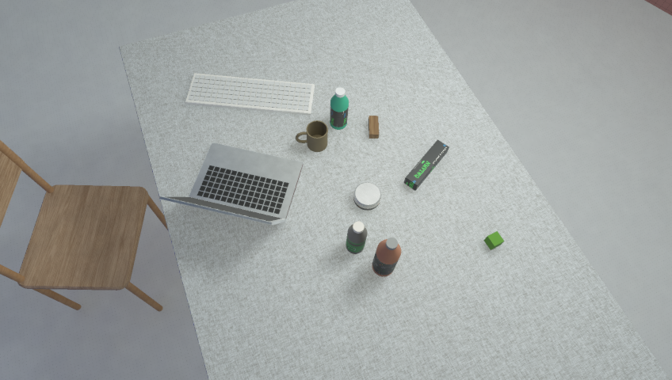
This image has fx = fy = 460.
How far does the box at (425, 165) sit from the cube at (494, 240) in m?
Roughly 0.31 metres

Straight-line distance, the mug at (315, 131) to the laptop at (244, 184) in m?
Roughly 0.30 metres

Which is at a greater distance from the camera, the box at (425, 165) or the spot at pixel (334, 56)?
The spot at pixel (334, 56)

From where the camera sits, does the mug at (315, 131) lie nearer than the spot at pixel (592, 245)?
Yes

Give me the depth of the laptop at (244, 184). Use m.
Roughly 1.44 metres

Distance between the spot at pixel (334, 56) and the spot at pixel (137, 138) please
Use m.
Roughly 1.43 metres

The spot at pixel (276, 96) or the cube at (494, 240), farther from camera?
The spot at pixel (276, 96)

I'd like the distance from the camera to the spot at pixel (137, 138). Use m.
Roughly 2.58 metres

